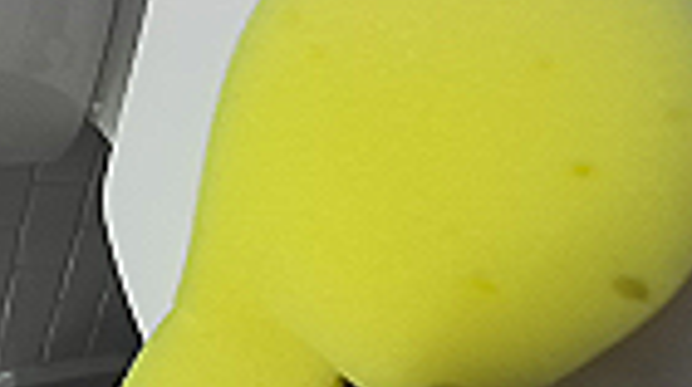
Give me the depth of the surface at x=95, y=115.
The camera is 0.400 meters from the surface at x=95, y=115.

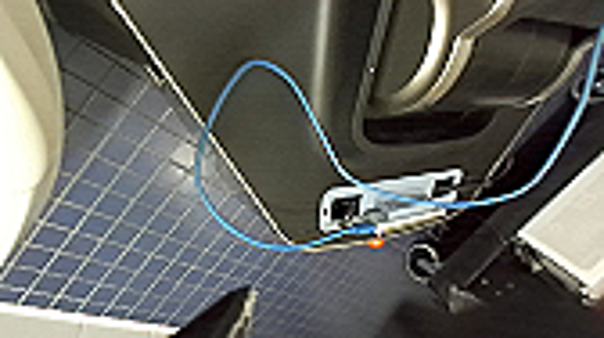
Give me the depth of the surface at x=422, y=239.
The camera is 1.157 meters from the surface at x=422, y=239.

